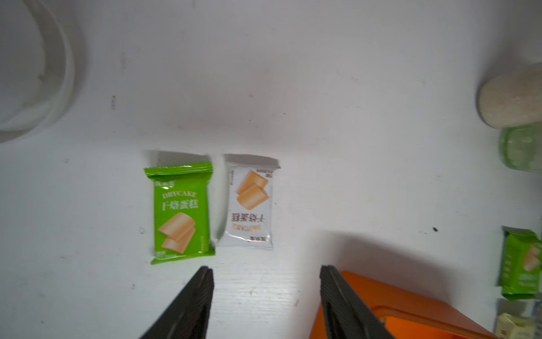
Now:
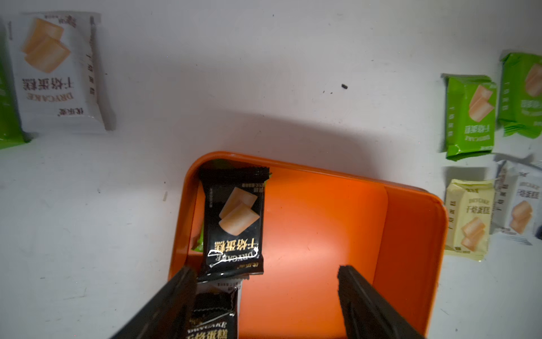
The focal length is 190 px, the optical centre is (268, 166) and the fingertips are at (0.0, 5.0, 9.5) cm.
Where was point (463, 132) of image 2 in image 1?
[517, 278]
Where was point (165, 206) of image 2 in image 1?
[295, 310]
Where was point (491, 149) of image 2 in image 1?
[536, 293]
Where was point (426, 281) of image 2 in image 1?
out of view
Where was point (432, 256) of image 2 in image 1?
out of view
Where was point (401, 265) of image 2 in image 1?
out of view
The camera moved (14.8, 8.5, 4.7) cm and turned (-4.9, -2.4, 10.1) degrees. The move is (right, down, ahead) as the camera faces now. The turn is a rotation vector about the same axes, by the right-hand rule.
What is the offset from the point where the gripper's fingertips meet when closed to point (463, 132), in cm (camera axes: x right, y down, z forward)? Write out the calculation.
Same point in image 1: (517, 278)
Lens distortion: small, but non-square pixels can throw off triangulation
Estimated depth ≈ 18.4 cm
Right of the camera ≈ 18.9 cm
Down from the camera ≈ -3.1 cm
From the fingertips = (right, down, depth) - fingertips = (18.9, -3.1, 18.4) - (0.0, 5.0, 9.5) = (18.9, -8.1, 8.9) cm
Between the fingers? no
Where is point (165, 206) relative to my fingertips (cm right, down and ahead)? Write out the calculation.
Same point in image 1: (295, 310)
Lens distortion: small
Without the rotation = (295, 310) rotated by (4.9, 2.4, -10.1) degrees = (324, 280)
Disparity in x = 324 - 165 = 159 px
Pixels from centre = 324 - 268 = 56 px
Depth = (focal length · move right - pixels from centre · move ahead) / disparity = (190 · 14.8 - 56 · 4.7) / 159 = (2812 - 263.2) / 159 = 2548.8 / 159 = 16.0 cm
Right of the camera ≈ -8.6 cm
Down from the camera ≈ 3.2 cm
From the fingertips = (right, down, depth) - fingertips = (-8.6, 3.2, 16.0) - (0.0, 5.0, 9.5) = (-8.6, -1.8, 6.5) cm
Between the fingers? no
